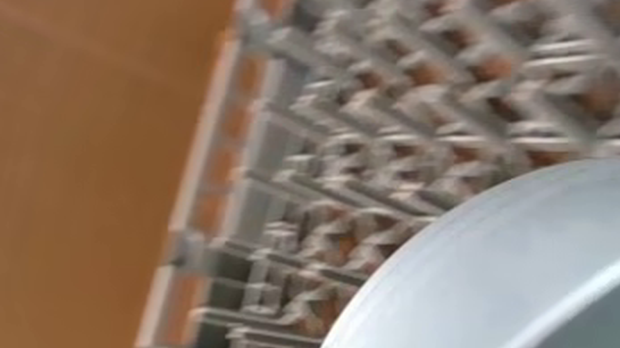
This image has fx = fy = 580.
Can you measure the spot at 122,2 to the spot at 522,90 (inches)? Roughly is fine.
about 17 inches
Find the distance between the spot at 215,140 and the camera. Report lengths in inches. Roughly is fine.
about 18 inches
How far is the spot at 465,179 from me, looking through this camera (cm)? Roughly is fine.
about 37 centimetres
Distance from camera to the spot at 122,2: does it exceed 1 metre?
no
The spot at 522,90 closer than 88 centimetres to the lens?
yes
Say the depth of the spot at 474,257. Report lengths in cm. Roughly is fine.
about 8 centimetres
